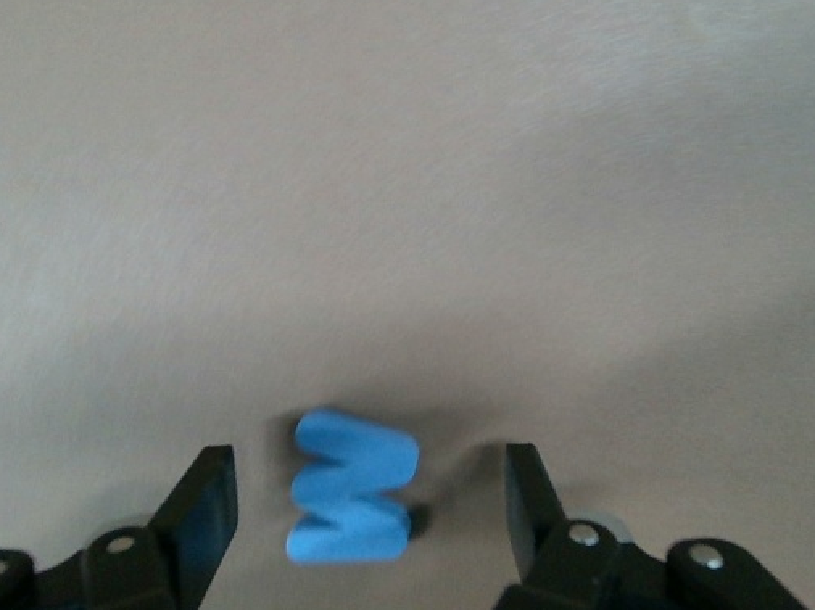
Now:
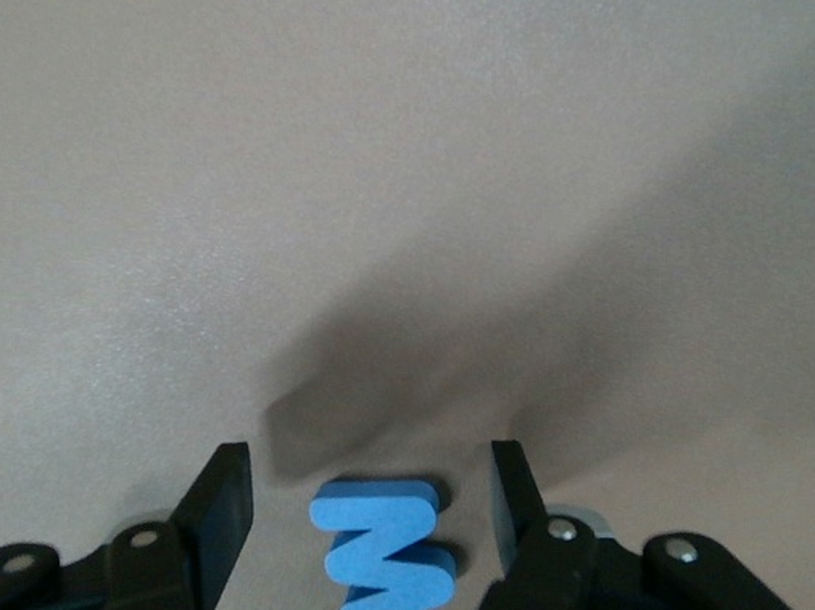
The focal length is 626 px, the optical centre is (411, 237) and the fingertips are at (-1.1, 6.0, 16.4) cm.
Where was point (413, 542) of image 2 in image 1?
[387, 488]
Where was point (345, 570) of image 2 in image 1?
[311, 498]
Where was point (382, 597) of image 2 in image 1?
[335, 534]
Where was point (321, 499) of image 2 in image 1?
[300, 425]
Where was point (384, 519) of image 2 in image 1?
[364, 457]
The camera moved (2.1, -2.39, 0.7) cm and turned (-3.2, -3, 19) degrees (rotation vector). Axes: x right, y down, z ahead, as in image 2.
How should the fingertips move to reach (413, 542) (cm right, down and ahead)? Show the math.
Match in image 1: (387, 488)
Lens distortion: small
With the camera's turn undone = (387, 488) rotated by (3.2, 3, -19) degrees = (495, 438)
Disparity in y = 438 - 542 = -104 px
Pixels from centre = 438 - 237 = 201 px
Depth = (focal length × move down - pixels from centre × move ahead) / disparity = (626 × (-2.39) - 201 × 0.7) / (-104) = (-1496.14 - 140.7) / (-104) = -1636.84 / (-104) = 15.7 cm
Right of the camera = (x - centre x) × depth / focal length = (413 - 411) × 15.7 / 626 = 0.1 cm
Down from the camera = (y - centre y) × depth / focal length = (542 - 237) × 15.7 / 626 = 7.6 cm
From the fingertips = (right, down, depth) - fingertips = (0.1, 7.6, 15.7) - (-1.1, 6.0, 16.4) = (1.2, 1.6, -0.7) cm
Between the fingers? maybe
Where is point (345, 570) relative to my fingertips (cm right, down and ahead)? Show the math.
Match in image 1: (311, 498)
Lens distortion: small
With the camera's turn undone = (311, 498) rotated by (3.2, 3, -19) degrees = (428, 470)
Disparity in y = 470 - 570 = -100 px
Pixels from centre = 470 - 237 = 233 px
Depth = (focal length × move down - pixels from centre × move ahead) / disparity = (626 × (-2.39) - 233 × 0.7) / (-100) = (-1496.14 - 163.1) / (-100) = -1659.24 / (-100) = 16.6 cm
Right of the camera = (x - centre x) × depth / focal length = (345 - 411) × 16.6 / 626 = -1.8 cm
Down from the camera = (y - centre y) × depth / focal length = (570 - 237) × 16.6 / 626 = 8.8 cm
From the fingertips = (right, down, depth) - fingertips = (-1.8, 8.8, 16.6) - (-1.1, 6.0, 16.4) = (-0.7, 2.8, 0.2) cm
Between the fingers? no
